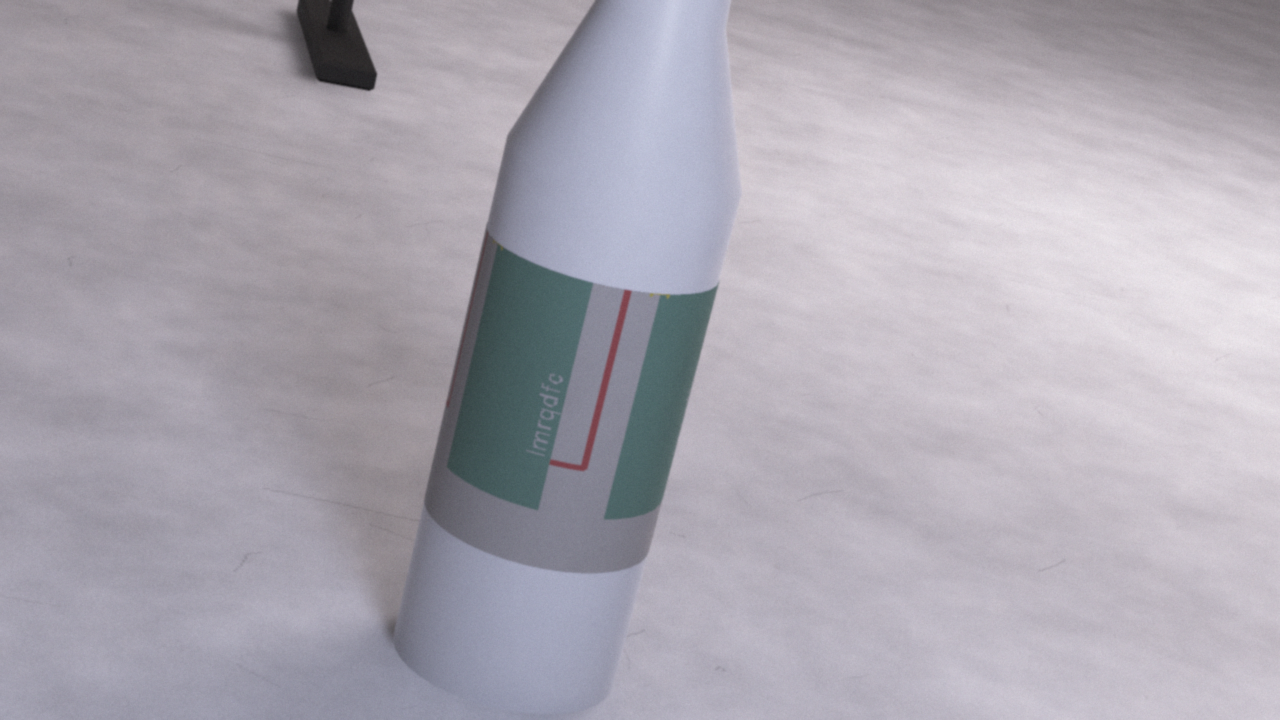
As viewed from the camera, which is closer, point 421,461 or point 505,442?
point 505,442

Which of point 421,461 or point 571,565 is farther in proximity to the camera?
point 421,461

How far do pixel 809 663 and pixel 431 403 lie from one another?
18.8cm

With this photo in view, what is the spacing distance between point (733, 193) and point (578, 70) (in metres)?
0.049

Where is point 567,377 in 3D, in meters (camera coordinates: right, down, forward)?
(-0.018, 0.004, 0.580)

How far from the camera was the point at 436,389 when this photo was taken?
0.822 meters

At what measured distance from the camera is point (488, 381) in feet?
1.932

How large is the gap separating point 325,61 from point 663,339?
0.667m

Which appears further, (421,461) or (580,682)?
(421,461)

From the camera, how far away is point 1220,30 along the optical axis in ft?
7.687

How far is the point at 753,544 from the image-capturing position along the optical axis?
756 mm

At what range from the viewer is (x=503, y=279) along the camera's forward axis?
58.3 centimetres

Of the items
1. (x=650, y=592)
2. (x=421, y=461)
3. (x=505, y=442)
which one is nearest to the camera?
(x=505, y=442)

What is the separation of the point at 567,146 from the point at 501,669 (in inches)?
5.29

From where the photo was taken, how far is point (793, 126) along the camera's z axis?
139.7 centimetres

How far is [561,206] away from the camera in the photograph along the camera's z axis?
0.570 metres

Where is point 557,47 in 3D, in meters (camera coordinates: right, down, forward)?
(-0.050, -0.190, 1.453)

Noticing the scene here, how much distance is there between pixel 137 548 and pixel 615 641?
134 mm

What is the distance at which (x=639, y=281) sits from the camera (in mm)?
574

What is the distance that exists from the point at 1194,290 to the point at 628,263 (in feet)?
2.400

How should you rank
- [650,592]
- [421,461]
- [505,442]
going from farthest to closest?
[421,461]
[650,592]
[505,442]

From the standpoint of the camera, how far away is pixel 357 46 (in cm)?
126.0

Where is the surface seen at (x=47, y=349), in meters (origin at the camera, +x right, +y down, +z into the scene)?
(-0.190, -0.003, 0.770)
